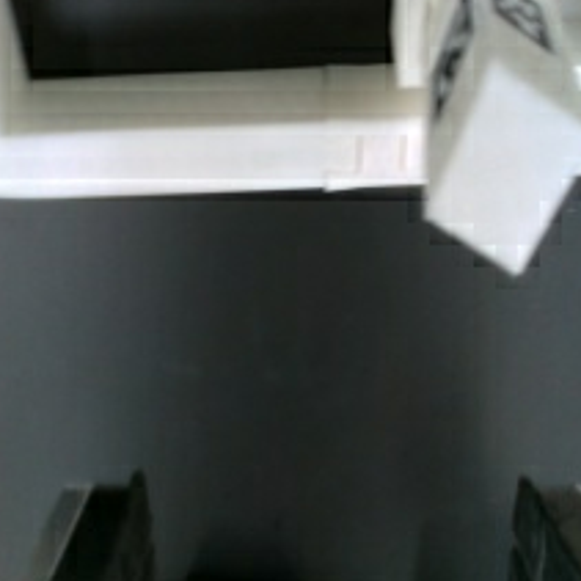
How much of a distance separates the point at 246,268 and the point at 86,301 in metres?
0.103

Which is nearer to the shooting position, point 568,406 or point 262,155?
point 262,155

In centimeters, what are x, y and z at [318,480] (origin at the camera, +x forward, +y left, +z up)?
(35.2, -2.2, -8.6)

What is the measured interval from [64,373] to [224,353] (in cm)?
11.1

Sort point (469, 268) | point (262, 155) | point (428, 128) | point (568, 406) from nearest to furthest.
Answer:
point (428, 128) → point (262, 155) → point (469, 268) → point (568, 406)

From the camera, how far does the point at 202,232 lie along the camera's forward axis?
0.841 ft

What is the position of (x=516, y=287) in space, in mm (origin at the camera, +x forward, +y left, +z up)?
(269, -141, 1)

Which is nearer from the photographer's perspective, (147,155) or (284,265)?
(147,155)

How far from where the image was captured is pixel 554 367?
0.297 meters

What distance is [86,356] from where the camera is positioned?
0.982ft

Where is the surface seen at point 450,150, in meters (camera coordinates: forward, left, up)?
(0.115, -0.042, 0.021)

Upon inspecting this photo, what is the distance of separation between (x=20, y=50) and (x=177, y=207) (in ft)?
0.276

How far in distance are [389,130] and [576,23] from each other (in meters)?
0.095

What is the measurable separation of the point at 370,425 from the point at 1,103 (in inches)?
9.83

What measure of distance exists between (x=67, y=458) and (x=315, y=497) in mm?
195

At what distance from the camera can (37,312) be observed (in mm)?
283

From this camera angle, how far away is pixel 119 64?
21.7 centimetres

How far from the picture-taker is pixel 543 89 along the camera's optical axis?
10.7 centimetres

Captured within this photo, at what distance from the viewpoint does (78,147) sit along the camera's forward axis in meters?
0.198

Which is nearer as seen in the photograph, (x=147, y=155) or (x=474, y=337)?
(x=147, y=155)

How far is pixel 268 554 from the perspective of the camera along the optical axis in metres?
0.396

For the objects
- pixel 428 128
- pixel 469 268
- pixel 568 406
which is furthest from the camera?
pixel 568 406

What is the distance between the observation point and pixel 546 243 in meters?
0.255
